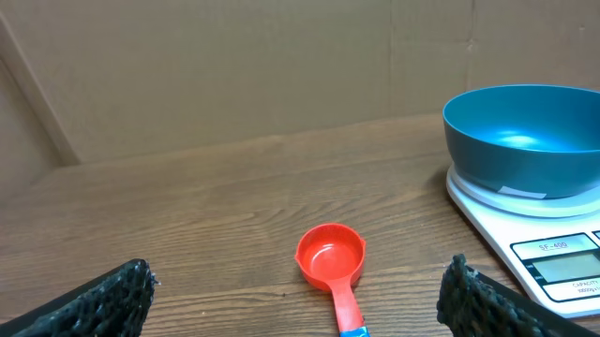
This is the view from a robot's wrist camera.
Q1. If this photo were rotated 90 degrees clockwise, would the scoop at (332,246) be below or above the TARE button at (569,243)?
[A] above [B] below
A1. [A]

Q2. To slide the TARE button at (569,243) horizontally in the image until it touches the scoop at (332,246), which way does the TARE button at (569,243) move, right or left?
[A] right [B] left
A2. [B]

